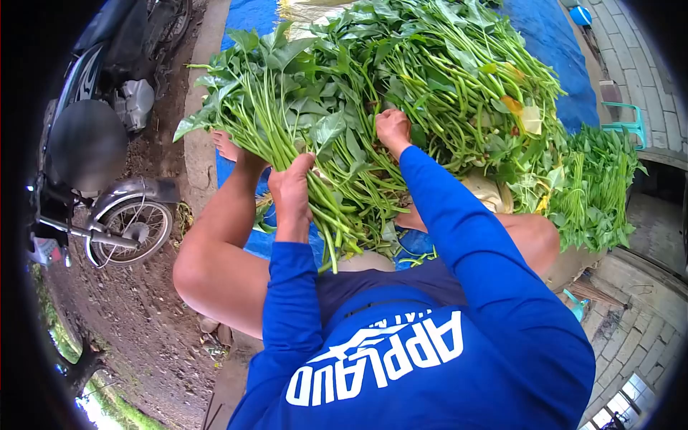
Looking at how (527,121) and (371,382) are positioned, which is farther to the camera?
(527,121)

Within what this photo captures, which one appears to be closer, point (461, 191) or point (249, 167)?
point (461, 191)

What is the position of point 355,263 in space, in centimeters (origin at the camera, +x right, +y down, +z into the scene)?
(-2.6, 13.0, 67.6)

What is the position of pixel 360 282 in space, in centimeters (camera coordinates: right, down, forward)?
(-0.9, 13.1, 46.3)

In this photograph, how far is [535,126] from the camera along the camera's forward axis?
0.362m

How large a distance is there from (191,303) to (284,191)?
0.251 m

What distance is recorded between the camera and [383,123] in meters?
0.477

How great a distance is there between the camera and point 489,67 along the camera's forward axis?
1.166ft

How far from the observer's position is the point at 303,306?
0.324 metres

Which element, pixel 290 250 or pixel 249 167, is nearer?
pixel 290 250

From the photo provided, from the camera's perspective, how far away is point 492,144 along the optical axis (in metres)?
0.466

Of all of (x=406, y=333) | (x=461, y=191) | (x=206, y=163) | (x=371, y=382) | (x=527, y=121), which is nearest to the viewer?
(x=371, y=382)

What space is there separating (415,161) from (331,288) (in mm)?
303

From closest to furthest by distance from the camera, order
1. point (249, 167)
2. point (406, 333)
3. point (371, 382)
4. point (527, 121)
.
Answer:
point (371, 382) → point (406, 333) → point (527, 121) → point (249, 167)

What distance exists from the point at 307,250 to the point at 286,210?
3.01 inches

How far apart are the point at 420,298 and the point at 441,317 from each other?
0.130 meters

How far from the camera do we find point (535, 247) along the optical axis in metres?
0.351

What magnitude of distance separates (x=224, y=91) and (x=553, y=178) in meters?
0.986

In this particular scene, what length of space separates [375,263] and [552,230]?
52.8 centimetres

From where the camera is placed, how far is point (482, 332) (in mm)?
184

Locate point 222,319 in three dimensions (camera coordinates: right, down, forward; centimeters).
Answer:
(-23.7, 16.3, 28.5)

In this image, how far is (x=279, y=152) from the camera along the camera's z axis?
35.2 cm

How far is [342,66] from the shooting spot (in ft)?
1.566
